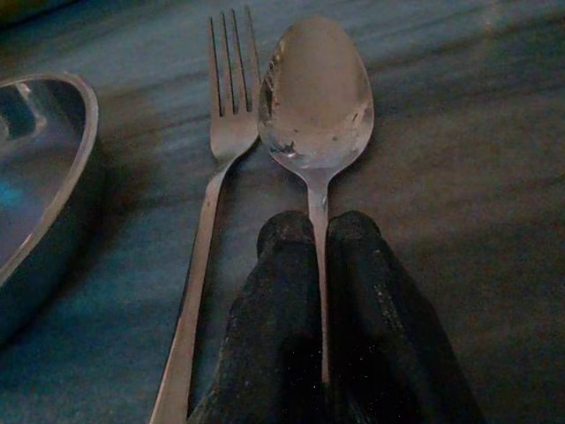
Find the distance between the spoon at column 316, row 98 and the camera. [cm]
Answer: 12.2 cm
How far off is point column 343, row 270 from whoever took this picture (cm)?
Answer: 7.8 cm
Of the two, point column 403, row 49 and point column 195, row 329, which one is farther back?
Answer: point column 403, row 49
depth of point column 540, row 325
[cm]
Answer: 7.5 cm
Point column 342, row 102 or point column 543, row 342, farther from camera?
Answer: point column 342, row 102
